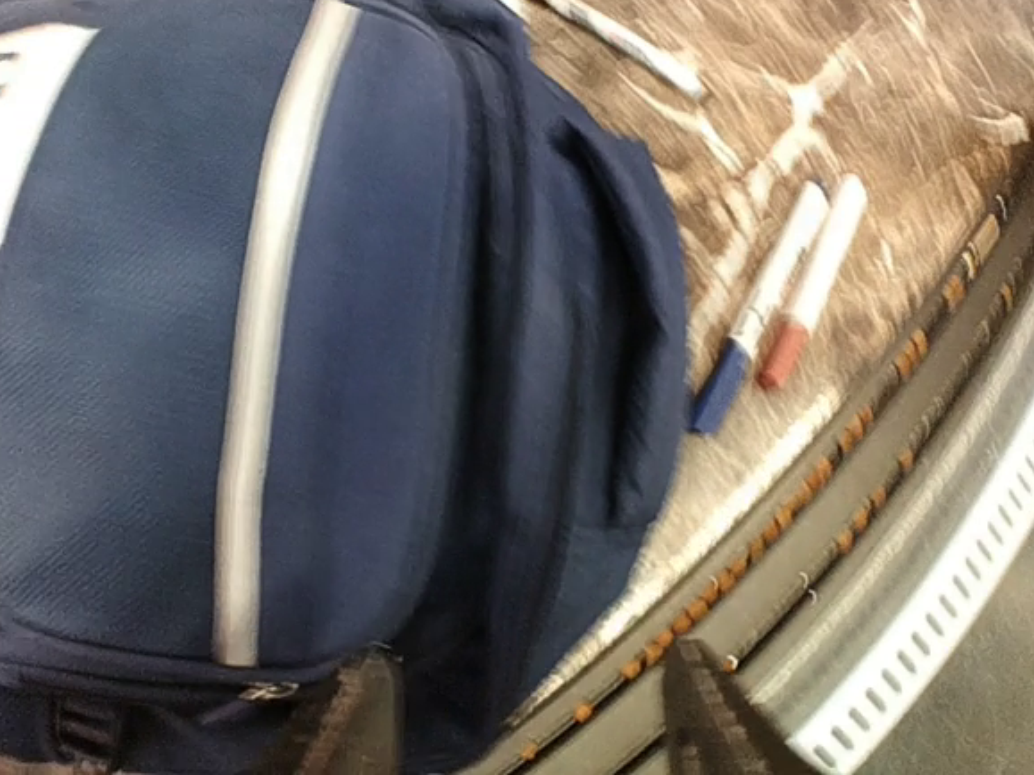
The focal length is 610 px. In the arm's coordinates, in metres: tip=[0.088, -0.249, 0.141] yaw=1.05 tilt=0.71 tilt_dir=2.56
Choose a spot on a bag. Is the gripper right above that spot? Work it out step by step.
Bag: pixel (322, 293)
Spot straight below the gripper: (516, 619)
Error right in the picture: about -0.053 m
Error up in the picture: about 0.086 m
Picture right, in the arm's axes = (cos(yaw), sin(yaw)) = (cos(1.05), sin(1.05)) = (0.498, 0.867)
Picture up, in the arm's axes = (-sin(yaw), cos(yaw)) = (-0.867, 0.498)
Move = error right * picture right + error up * picture up = -0.053 * (0.498, 0.867) + 0.086 * (-0.867, 0.498) = (-0.101, -0.003) m
Goal = tip + move = (0.088, -0.249) + (-0.101, -0.003) = (-0.013, -0.252) m
Length of the move = sqrt((-0.101)^2 + (-0.003)^2) = 0.101 m
Lined up (within 0.02 m)? 0.101 >= 0.02, so no
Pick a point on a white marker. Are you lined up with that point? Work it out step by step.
White marker: pixel (611, 33)
Spot straight below the gripper: (516, 619)
Error right in the picture: about 0.055 m
Error up in the picture: about 0.266 m
Picture right, in the arm's axes = (cos(yaw), sin(yaw)) = (cos(1.05), sin(1.05)) = (0.498, 0.867)
Picture up, in the arm's axes = (-sin(yaw), cos(yaw)) = (-0.867, 0.498)
Move = error right * picture right + error up * picture up = 0.055 * (0.498, 0.867) + 0.266 * (-0.867, 0.498) = (-0.203, 0.180) m
Goal = tip + move = (0.088, -0.249) + (-0.203, 0.180) = (-0.115, -0.069) m
Length of the move = sqrt((-0.203)^2 + 0.180^2) = 0.271 m
Lined up (within 0.02 m)? 0.271 >= 0.02, so no
